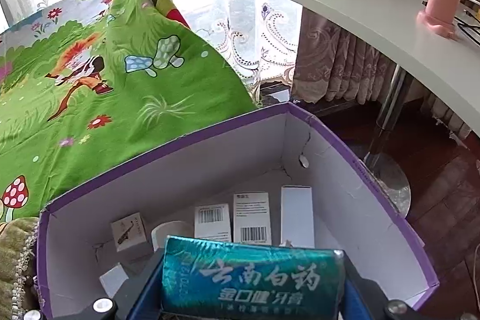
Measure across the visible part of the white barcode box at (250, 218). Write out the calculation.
Physical span ≈ 3.9 cm
Opposite edges: (233, 218), (269, 218)
Span in the image = 269 - 233 = 36 px
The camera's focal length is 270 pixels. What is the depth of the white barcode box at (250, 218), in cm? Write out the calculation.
Depth = focal length * physical span / span in the image = 270 * 3.9 / 36 = 29.2 cm
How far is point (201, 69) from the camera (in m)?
0.32
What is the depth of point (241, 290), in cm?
9.1
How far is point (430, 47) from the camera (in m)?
0.22
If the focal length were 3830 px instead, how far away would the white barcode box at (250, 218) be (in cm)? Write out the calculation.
Depth = focal length * physical span / span in the image = 3830 * 3.9 / 36 = 414.9 cm
